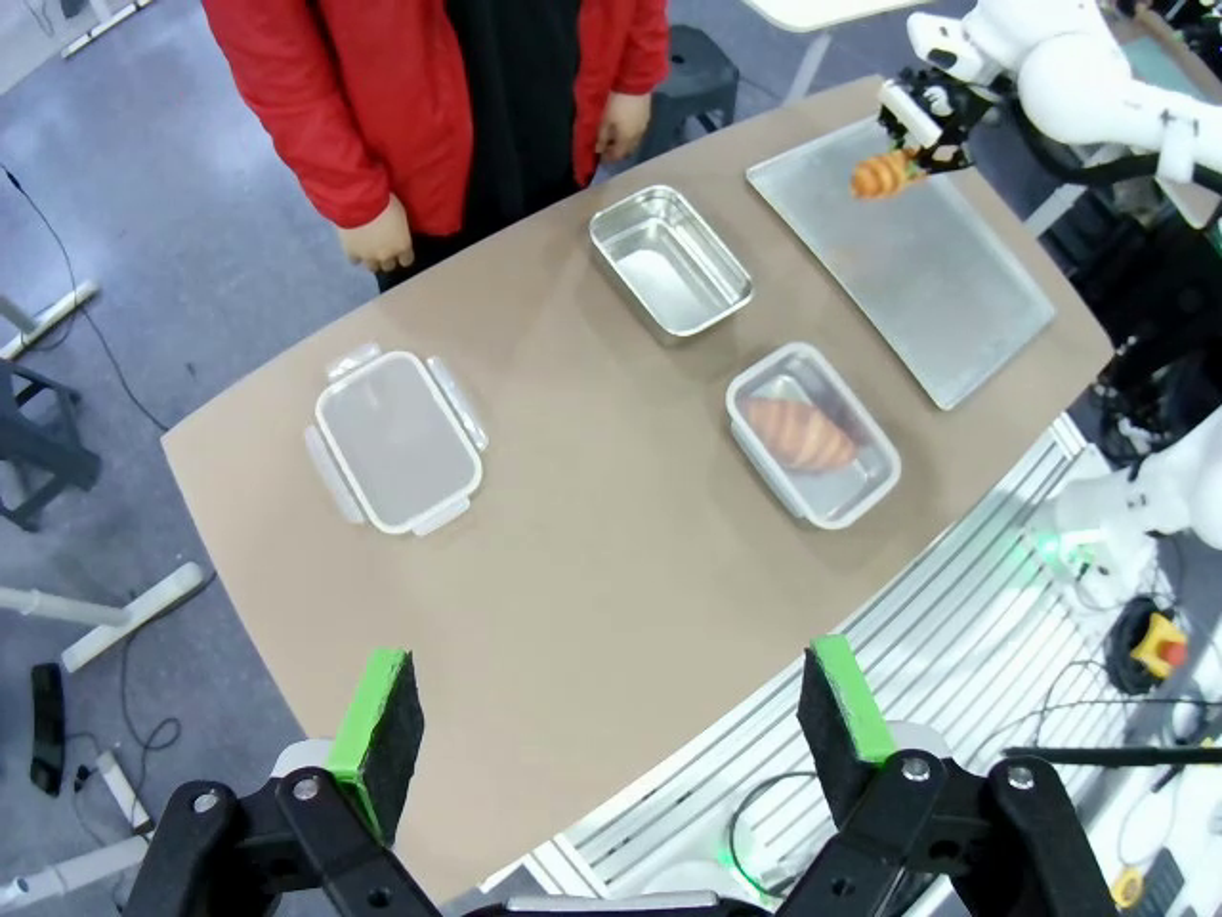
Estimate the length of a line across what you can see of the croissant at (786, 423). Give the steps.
True size ~ 12.0 cm
Opposite edges: (757, 397), (836, 469)
Apparent size = sqrt((836 - 757)**2 + (469 - 397)**2) = 107 px
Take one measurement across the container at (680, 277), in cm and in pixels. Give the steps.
True size ~ 18.3 cm
Opposite edges: (625, 198), (715, 324)
Apparent size = sqrt((715 - 625)**2 + (324 - 198)**2) = 155 px
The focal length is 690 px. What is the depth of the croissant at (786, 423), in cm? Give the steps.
Depth = focal length * true size / apparent size = 690 * 12.0 / 107 = 77.4 cm
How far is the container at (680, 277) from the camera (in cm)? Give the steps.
Depth = focal length * true size / apparent size = 690 * 18.3 / 155 = 81.5 cm
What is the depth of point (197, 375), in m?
1.587
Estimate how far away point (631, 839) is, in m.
0.744
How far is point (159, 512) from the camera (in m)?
1.480
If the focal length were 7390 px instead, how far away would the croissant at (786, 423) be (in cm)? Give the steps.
Depth = focal length * true size / apparent size = 7390 * 12.0 / 107 = 828.8 cm
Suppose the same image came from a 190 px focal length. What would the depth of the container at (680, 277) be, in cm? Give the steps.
Depth = focal length * true size / apparent size = 190 * 18.3 / 155 = 22.4 cm
